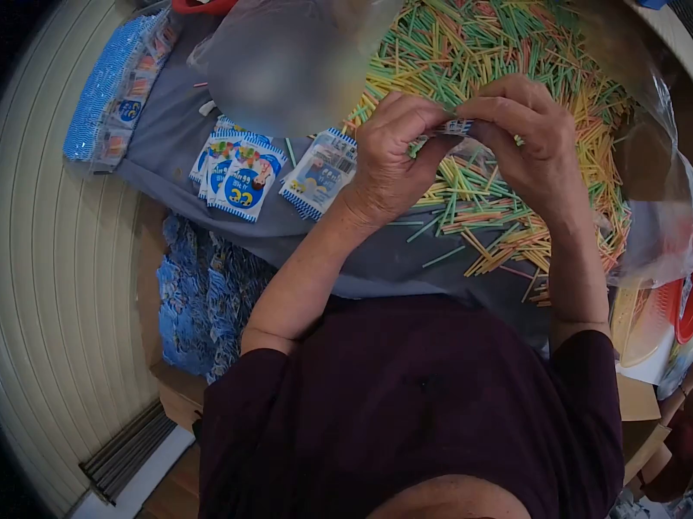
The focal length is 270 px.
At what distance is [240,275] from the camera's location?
56.3 centimetres

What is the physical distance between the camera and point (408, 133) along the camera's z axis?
181mm

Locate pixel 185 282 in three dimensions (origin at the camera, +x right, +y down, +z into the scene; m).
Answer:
(-0.473, 0.065, 0.677)

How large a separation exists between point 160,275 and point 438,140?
0.79 meters

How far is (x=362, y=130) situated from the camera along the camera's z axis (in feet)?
0.65

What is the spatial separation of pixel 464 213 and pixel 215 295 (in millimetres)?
549

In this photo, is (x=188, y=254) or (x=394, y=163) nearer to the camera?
(x=394, y=163)

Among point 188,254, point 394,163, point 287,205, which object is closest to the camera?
point 394,163

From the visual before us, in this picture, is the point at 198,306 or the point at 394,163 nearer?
the point at 394,163

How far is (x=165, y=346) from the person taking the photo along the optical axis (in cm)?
71.1

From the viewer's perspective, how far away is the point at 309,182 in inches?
12.91

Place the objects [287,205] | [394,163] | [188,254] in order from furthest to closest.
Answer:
[188,254]
[287,205]
[394,163]

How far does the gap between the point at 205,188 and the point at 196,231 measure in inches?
14.63

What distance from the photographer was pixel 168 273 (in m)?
0.66

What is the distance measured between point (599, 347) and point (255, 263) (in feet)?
1.96

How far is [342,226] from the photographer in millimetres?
243

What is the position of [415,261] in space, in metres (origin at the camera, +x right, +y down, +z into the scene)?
(0.088, 0.002, 0.335)

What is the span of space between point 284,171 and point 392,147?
0.21 metres

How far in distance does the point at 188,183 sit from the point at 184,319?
1.638 feet

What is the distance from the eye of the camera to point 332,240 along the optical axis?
0.25 m

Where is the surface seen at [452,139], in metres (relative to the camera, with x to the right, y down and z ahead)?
(0.091, -0.107, 0.205)

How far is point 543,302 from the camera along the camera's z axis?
317 millimetres
